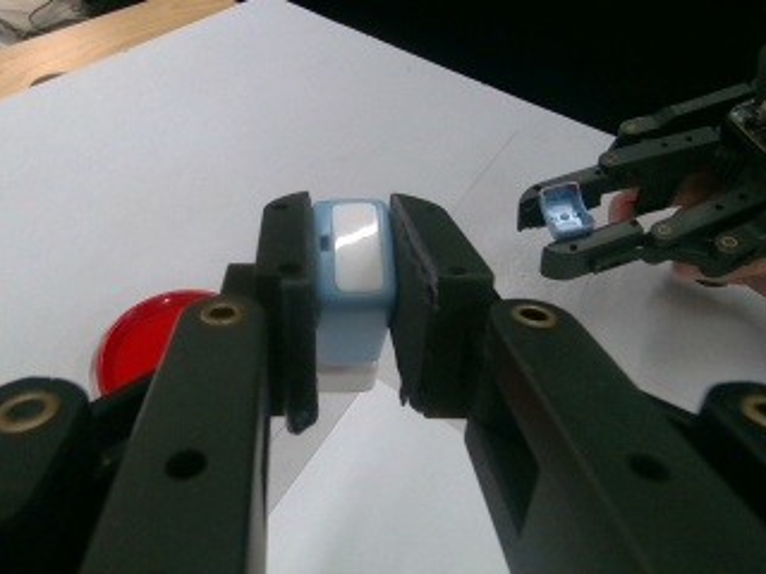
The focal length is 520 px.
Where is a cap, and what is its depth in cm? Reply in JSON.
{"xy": [563, 209], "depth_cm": 23.0}
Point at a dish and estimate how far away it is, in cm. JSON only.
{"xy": [142, 343], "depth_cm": 22.8}
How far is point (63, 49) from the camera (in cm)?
44.0
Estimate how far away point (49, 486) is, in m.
0.052
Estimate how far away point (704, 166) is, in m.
0.240
